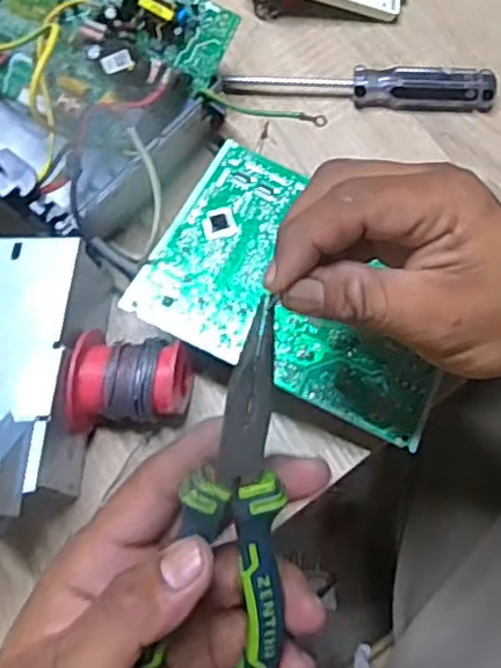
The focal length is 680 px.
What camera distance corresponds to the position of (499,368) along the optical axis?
28.0cm

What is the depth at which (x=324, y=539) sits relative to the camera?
3.460 feet

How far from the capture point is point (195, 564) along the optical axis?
27.5 cm

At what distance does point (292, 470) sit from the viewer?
305 mm

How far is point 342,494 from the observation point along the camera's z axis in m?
1.05

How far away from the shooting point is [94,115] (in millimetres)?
442

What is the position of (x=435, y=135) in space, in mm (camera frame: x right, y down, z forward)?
(129, -139, 452)

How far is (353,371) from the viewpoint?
383mm

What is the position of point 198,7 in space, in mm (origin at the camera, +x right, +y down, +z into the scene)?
(-36, -213, 425)

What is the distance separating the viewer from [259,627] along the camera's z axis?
297mm

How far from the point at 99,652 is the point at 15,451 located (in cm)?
11.6

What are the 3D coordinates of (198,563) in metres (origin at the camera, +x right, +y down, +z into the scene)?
(-0.014, 0.075, 0.275)

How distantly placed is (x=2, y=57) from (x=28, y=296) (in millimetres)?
177

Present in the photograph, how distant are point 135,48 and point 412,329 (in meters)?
0.29

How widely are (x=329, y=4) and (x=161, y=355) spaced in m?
0.28

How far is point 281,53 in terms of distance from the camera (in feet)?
1.57
